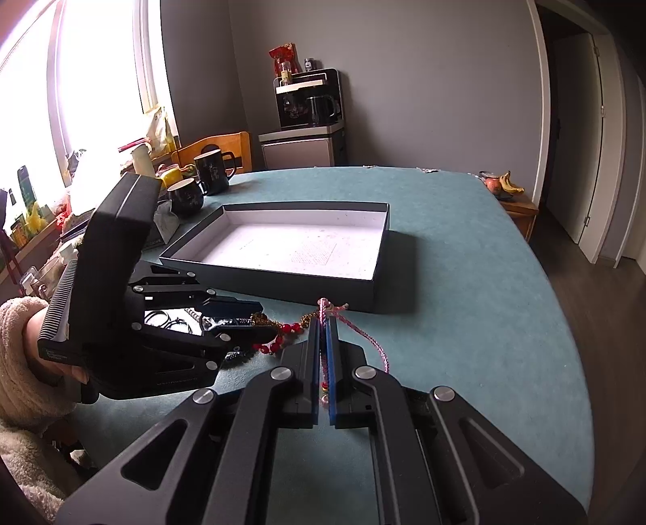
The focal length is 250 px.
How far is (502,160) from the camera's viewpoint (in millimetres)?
1118

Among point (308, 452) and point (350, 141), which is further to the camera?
point (350, 141)

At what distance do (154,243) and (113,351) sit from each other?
400 millimetres

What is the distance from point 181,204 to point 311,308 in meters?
0.43

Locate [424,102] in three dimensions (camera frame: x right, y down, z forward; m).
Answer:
(0.603, -0.933, 1.106)

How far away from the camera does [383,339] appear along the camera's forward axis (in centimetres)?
20.8

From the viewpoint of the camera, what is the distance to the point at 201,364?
127 mm

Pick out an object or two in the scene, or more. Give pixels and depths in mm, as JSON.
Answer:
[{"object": "coffee machine", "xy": [309, 101], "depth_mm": 1182}]

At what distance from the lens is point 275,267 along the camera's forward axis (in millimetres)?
311

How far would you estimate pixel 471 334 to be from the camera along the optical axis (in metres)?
0.19

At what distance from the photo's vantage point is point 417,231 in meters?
0.34

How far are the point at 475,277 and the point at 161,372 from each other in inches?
12.14

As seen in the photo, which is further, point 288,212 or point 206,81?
point 206,81

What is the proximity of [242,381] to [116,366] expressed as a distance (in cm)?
11.6

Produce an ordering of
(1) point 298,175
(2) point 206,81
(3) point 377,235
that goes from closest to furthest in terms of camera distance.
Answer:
(3) point 377,235
(1) point 298,175
(2) point 206,81

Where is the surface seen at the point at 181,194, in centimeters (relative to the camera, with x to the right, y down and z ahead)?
(-31.0, -15.8, 48.3)

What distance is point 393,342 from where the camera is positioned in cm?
20.3

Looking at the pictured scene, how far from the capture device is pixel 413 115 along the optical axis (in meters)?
1.18
